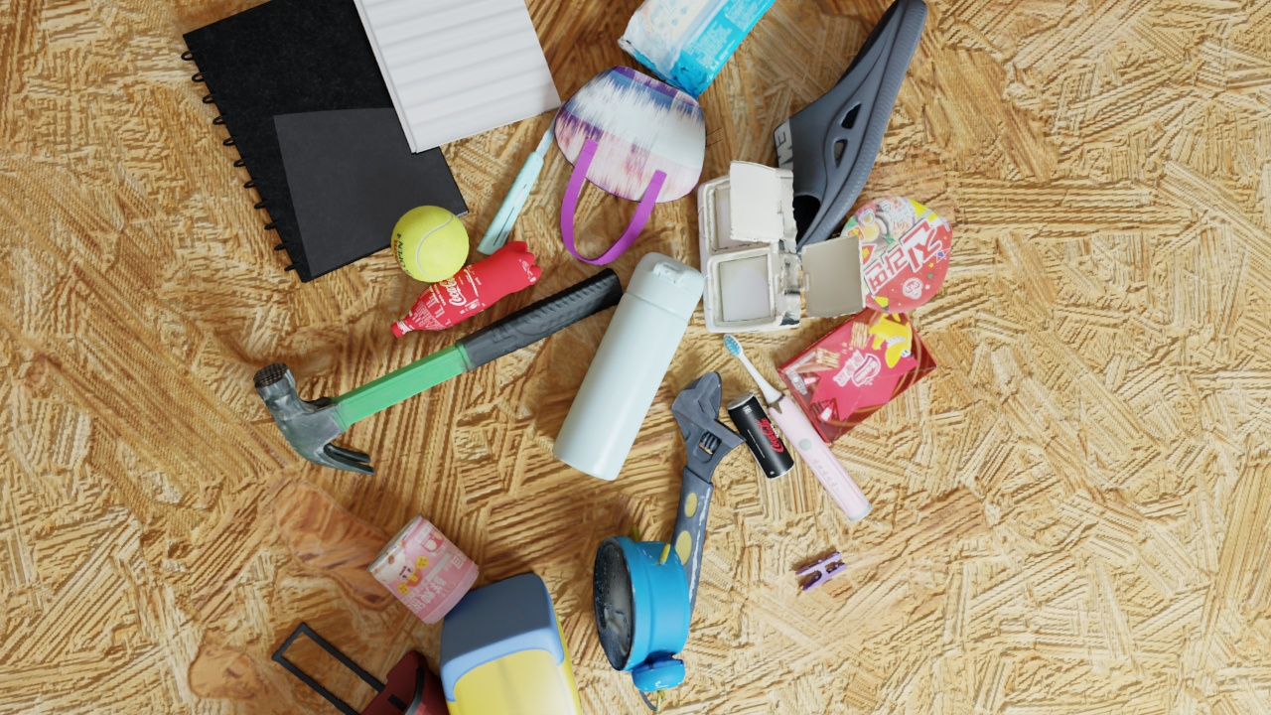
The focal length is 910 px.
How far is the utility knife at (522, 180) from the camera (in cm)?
83.2
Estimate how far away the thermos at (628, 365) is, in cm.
82.5
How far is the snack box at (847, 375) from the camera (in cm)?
88.2
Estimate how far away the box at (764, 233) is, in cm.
77.6
